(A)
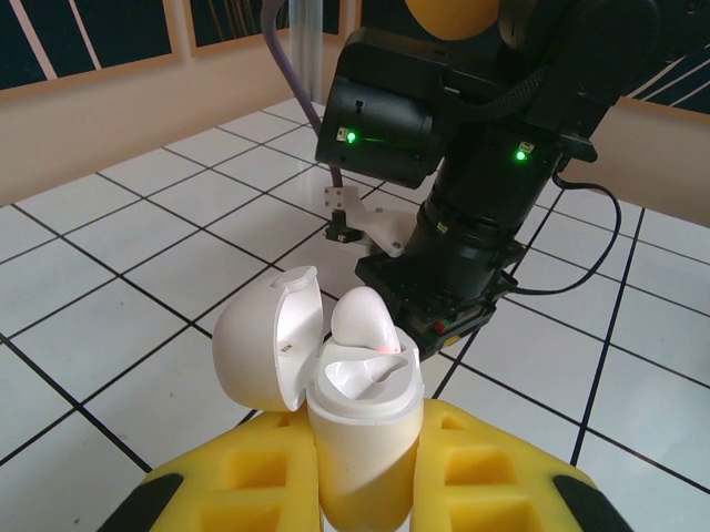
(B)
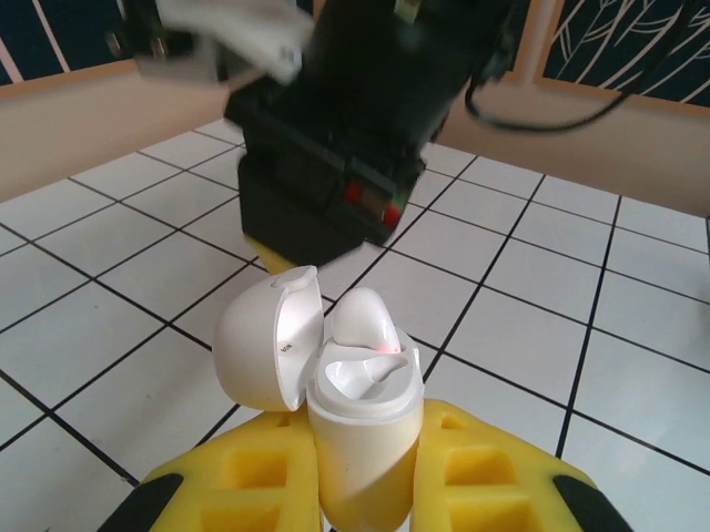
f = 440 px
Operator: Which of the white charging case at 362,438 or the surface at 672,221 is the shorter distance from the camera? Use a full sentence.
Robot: Of the white charging case at 362,438 and the surface at 672,221, the one in front from the camera's view is the white charging case at 362,438.
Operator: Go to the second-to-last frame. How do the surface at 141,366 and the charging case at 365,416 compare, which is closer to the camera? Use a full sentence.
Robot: In the comparison between the surface at 141,366 and the charging case at 365,416, the closer to the camera is the charging case at 365,416.
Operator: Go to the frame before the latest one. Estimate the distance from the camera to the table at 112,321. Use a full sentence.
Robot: The distance from the camera to the table at 112,321 is 36.6 centimeters.
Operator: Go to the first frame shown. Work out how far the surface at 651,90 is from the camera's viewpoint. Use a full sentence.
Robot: Looking through the camera, the surface at 651,90 is about 56.5 centimeters away.
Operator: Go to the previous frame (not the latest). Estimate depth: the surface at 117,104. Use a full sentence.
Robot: From the look of it, the surface at 117,104 is 55.9 centimeters from the camera.
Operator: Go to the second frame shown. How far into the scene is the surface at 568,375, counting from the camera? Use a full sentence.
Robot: The camera is separated from the surface at 568,375 by 33.9 centimeters.
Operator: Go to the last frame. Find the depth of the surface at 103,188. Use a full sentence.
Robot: The z-distance from the camera to the surface at 103,188 is 52.3 centimeters.
